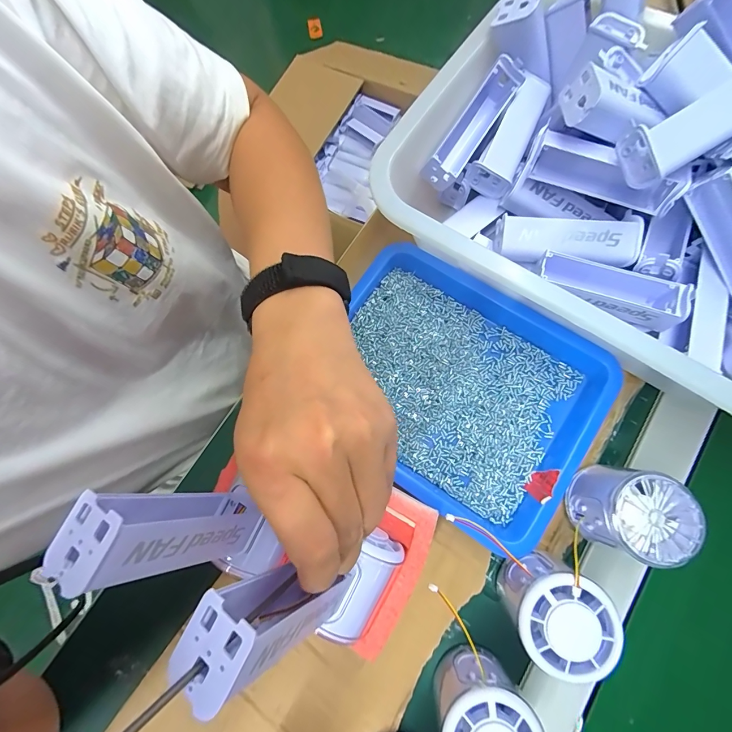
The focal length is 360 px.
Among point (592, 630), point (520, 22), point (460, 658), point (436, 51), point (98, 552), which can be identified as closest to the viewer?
point (98, 552)

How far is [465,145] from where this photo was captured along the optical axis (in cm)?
37.3

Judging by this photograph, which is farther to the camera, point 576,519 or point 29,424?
point 576,519

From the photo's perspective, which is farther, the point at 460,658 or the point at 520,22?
the point at 520,22

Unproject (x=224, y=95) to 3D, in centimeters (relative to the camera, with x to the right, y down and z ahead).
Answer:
(-9.8, -18.7, 24.8)

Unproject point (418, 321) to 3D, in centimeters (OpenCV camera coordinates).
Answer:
(4.6, -3.9, 31.2)

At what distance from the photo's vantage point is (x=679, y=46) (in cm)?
23.8

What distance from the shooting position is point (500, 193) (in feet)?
1.015

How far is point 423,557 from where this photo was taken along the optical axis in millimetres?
228

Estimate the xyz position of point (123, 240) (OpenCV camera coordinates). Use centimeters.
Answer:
(-14.5, -7.5, 21.3)

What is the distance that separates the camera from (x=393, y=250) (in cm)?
31.0

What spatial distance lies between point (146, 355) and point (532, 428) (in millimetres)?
308

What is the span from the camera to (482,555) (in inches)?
10.70

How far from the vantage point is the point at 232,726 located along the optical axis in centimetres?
25.2

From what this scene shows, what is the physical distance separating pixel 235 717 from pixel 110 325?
28.4 cm

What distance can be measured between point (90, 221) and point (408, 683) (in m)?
0.355

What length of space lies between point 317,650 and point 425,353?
0.238 metres

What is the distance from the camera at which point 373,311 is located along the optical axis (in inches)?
12.28

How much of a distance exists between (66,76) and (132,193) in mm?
63

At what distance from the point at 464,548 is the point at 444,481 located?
1.97 inches

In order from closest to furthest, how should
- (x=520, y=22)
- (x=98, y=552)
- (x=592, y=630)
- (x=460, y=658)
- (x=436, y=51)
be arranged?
(x=98, y=552) < (x=592, y=630) < (x=460, y=658) < (x=520, y=22) < (x=436, y=51)

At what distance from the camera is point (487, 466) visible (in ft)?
0.915
